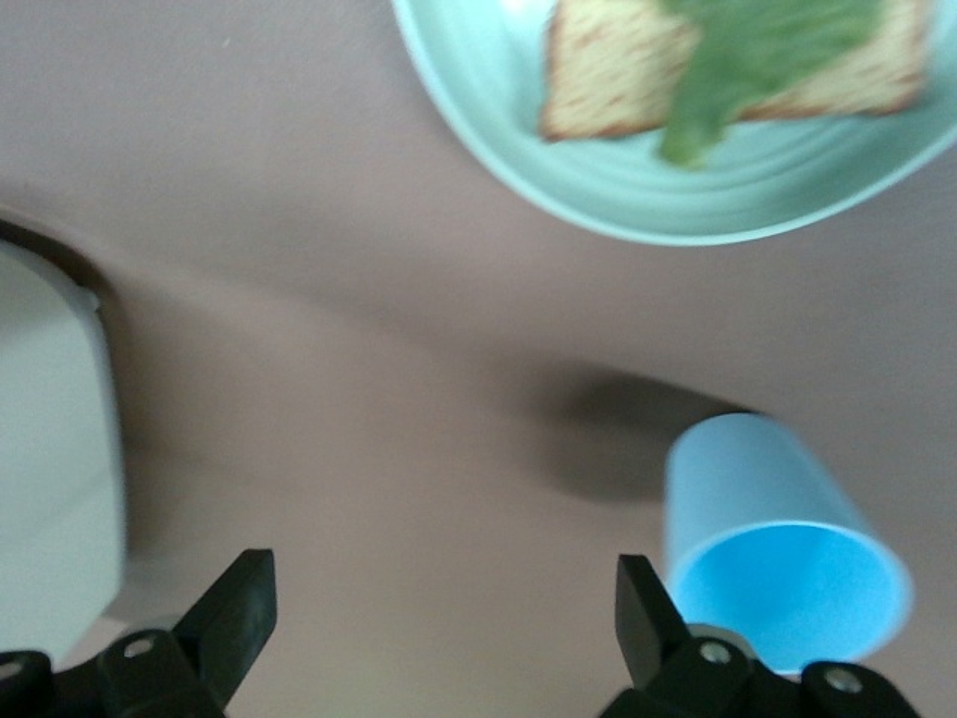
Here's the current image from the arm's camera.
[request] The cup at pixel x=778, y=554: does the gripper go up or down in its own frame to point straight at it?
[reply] down
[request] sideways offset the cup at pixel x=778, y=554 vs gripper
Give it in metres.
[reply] right: 0.14
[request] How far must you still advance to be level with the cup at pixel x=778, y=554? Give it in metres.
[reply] 0.09
